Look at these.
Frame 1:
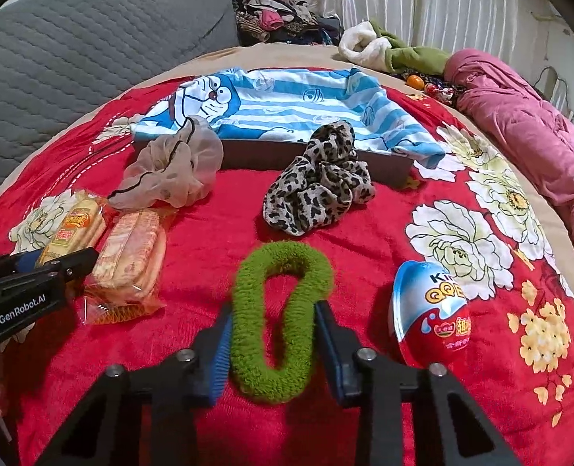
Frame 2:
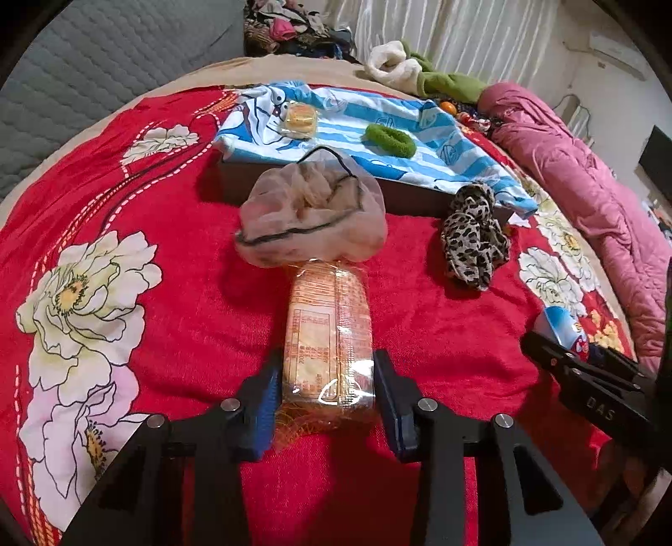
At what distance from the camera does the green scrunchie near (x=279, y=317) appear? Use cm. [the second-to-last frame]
Around 12.4 cm
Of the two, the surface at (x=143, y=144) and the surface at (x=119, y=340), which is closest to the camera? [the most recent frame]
The surface at (x=119, y=340)
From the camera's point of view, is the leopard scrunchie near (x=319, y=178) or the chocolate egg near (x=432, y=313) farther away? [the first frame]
The leopard scrunchie
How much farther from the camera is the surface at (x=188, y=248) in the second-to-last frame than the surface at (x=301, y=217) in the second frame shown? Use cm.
2.3 cm
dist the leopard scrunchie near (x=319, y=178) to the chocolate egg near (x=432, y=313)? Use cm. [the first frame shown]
Around 11.2 cm
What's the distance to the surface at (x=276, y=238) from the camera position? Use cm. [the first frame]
Around 16.3 cm
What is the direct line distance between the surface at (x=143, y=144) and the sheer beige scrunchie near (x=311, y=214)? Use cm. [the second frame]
Around 26.1 cm
